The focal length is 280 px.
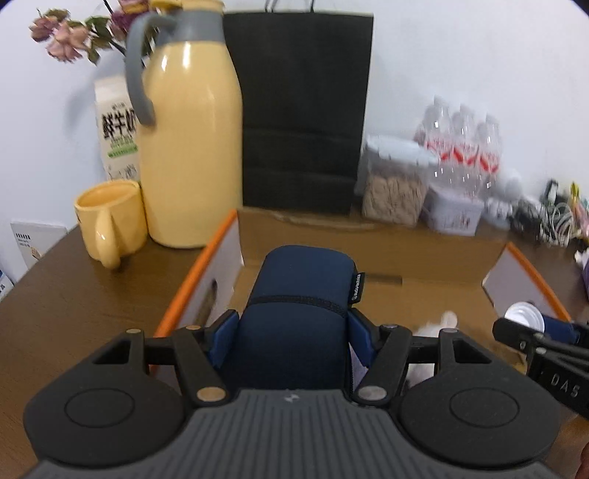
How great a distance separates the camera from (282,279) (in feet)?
0.49

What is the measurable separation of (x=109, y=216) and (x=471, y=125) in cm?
61.9

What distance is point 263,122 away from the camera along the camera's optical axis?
386 mm

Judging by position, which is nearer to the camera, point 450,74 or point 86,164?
point 450,74

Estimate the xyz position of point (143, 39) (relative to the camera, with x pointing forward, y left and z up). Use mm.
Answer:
(173, 140, 194)

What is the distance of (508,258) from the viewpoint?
9.94 inches

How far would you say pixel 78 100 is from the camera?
0.45 meters

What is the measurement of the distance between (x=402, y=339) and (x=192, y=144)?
276mm

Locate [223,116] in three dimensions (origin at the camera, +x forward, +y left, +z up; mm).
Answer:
(278, 78, 146)

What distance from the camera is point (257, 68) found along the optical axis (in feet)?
1.13

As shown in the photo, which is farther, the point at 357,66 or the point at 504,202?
the point at 504,202

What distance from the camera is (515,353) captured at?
201mm

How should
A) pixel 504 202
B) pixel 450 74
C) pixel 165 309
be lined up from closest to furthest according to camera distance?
pixel 165 309, pixel 450 74, pixel 504 202

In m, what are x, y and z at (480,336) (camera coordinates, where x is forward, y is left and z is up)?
(0.227, -0.195, -0.094)

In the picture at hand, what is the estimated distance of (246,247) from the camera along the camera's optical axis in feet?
0.96

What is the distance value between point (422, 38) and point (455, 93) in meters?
0.13

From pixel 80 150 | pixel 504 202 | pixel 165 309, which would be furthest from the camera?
pixel 80 150

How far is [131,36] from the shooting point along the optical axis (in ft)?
0.55

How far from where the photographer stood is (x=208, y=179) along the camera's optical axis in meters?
0.30

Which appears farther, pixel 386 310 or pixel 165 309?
pixel 386 310

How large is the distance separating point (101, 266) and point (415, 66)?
0.60 meters

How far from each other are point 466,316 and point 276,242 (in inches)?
8.94

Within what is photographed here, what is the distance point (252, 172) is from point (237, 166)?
9.2cm
